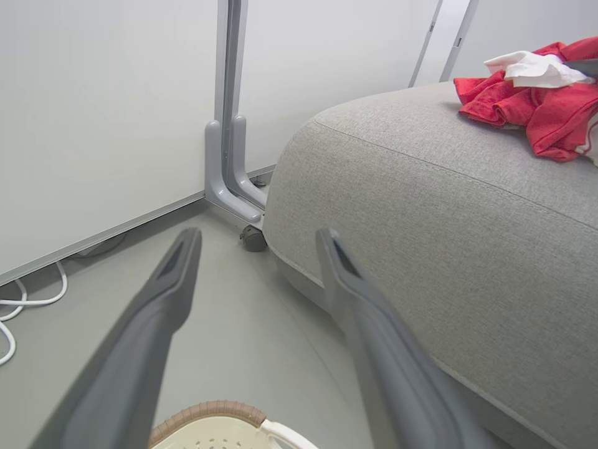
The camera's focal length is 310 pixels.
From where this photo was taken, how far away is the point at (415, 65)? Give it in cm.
136.7 cm or so.
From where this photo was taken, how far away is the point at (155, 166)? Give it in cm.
55.4 cm or so.
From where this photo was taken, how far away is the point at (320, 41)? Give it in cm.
77.6 cm or so.
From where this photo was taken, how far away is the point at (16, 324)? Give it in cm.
43.3 cm or so.
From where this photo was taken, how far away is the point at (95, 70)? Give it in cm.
39.2 cm or so.
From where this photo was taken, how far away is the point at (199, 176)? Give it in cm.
66.5 cm or so.
